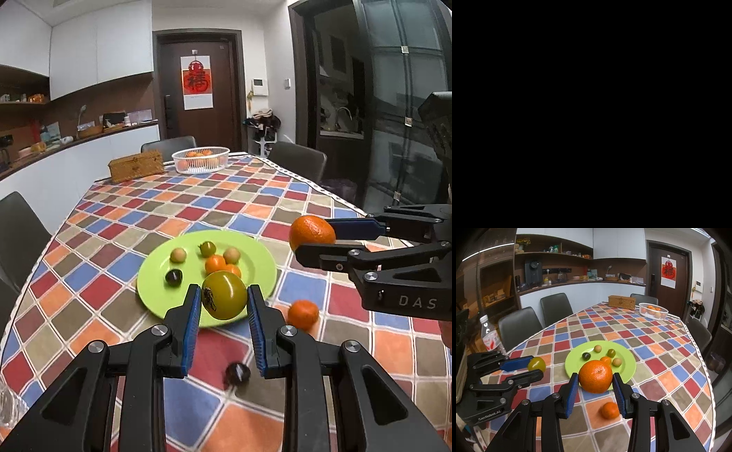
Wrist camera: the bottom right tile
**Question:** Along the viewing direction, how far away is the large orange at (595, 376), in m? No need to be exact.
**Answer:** 0.11

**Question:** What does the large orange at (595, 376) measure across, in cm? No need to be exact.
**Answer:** 4

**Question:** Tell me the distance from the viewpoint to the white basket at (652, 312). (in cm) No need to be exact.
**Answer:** 69

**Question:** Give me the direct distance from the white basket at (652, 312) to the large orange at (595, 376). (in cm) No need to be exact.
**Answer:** 78

